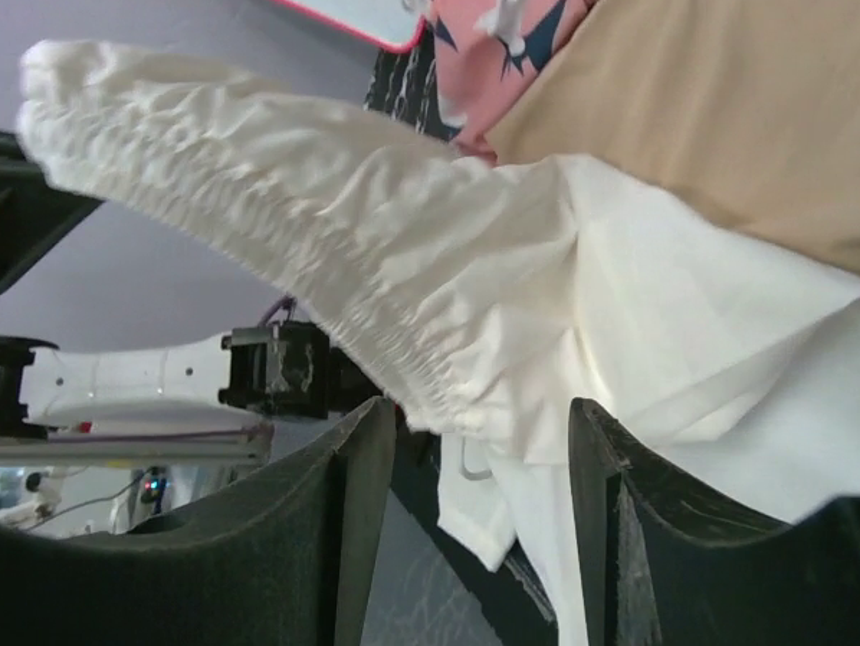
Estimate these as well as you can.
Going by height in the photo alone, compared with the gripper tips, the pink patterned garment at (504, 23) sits higher.
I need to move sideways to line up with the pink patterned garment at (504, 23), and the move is 0.007 m right.
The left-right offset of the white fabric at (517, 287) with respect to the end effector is 0.012 m right.
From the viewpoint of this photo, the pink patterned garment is 0.448 m away.
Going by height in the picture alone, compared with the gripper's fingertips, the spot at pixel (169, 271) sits higher.
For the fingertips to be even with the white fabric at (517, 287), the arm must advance 0.146 m.
